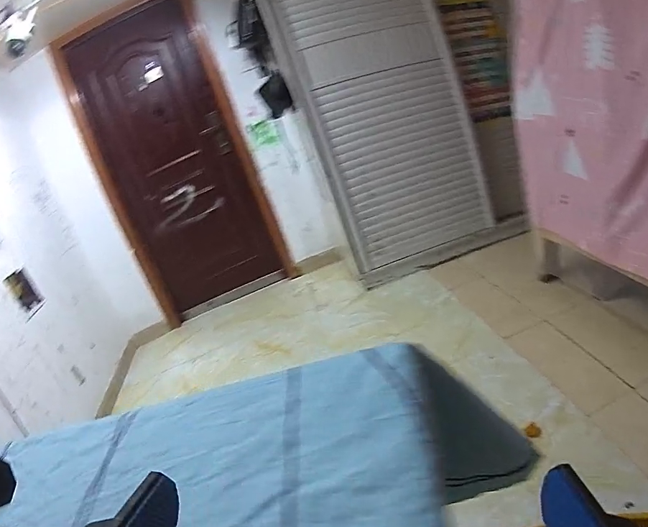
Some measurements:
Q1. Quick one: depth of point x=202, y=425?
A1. Approximately 30.1 cm.

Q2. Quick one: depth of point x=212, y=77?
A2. Approximately 237.7 cm.

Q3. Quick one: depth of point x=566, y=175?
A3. Approximately 139.0 cm.

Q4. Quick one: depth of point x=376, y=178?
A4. Approximately 210.6 cm.

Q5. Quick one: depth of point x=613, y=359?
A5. Approximately 118.1 cm.

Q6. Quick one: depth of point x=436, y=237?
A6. Approximately 224.4 cm.

